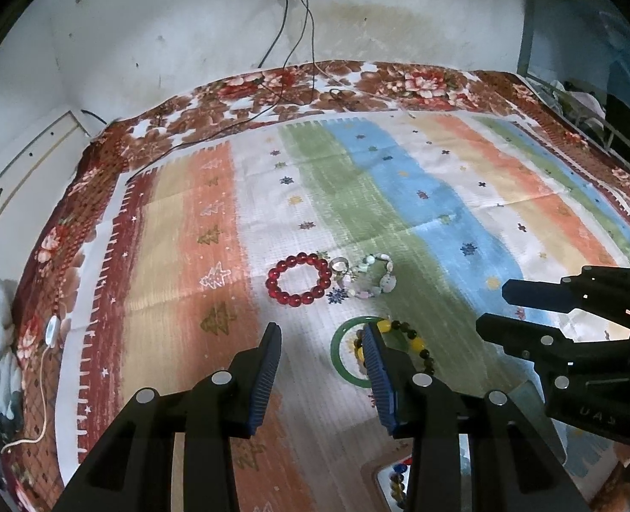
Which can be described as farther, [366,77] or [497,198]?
[366,77]

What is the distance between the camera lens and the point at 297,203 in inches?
15.35

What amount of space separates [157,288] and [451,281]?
0.374 m

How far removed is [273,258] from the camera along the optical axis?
32.2cm

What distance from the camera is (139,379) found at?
218 millimetres

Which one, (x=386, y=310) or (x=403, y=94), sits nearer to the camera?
(x=386, y=310)

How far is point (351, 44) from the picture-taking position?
0.771 meters

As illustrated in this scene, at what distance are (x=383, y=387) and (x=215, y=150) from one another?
0.593 metres

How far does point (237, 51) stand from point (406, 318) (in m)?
1.022

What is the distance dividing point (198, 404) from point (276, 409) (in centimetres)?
16.6

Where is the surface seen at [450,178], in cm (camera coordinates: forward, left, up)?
(41.4, -24.4, 14.3)

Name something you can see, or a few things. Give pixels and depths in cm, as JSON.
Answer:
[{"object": "brown-and-red floral blanket", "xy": [240, 96], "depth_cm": 73.4}]

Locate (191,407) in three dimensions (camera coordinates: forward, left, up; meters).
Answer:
(0.061, 0.037, -0.044)

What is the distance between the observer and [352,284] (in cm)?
29.1

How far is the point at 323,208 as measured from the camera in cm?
37.7

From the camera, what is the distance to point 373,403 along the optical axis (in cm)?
20.3

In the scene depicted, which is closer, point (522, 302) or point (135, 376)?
point (522, 302)

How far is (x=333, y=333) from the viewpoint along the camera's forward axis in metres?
0.252
